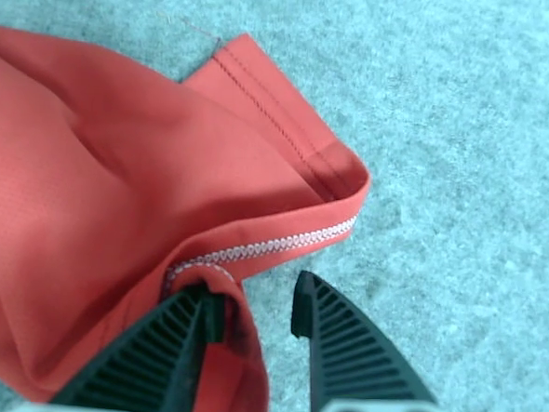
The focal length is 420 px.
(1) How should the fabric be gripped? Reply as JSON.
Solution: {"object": "red fabric", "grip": "pinch a folded edge gently", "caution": "avoid pulling on the loose thread"}
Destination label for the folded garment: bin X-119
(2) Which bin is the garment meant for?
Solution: Bin X-119
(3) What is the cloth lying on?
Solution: The red cloth is lying on a mottled light blue-green surface.
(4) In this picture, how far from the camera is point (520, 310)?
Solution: 19.3 cm.
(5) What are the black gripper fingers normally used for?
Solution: Grasping and holding objects
